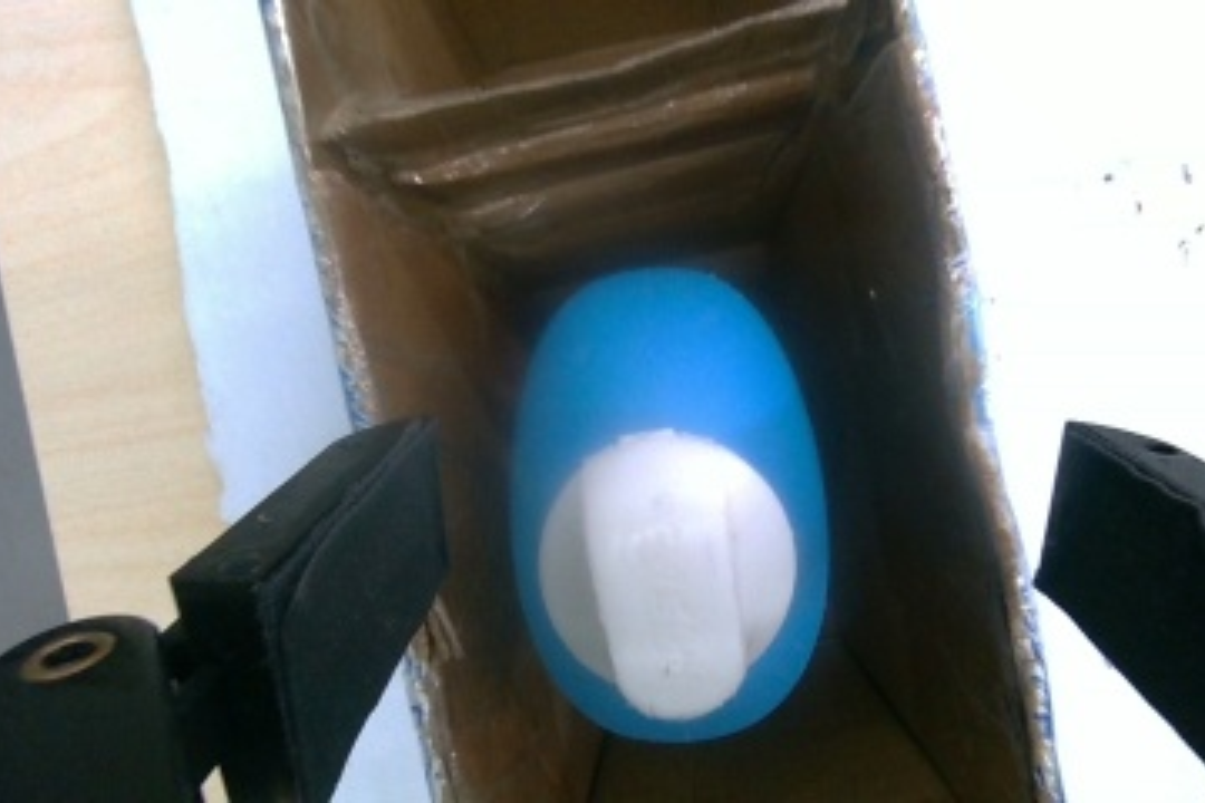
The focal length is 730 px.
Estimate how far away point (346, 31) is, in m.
0.146
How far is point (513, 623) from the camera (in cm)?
16.3
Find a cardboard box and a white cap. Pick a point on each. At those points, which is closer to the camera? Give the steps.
Cardboard box: at (547, 142), depth ≈ 15.4 cm
White cap: at (667, 533), depth ≈ 8.8 cm
Depths: 8.8 < 15.4
Answer: white cap
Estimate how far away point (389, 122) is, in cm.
13.0
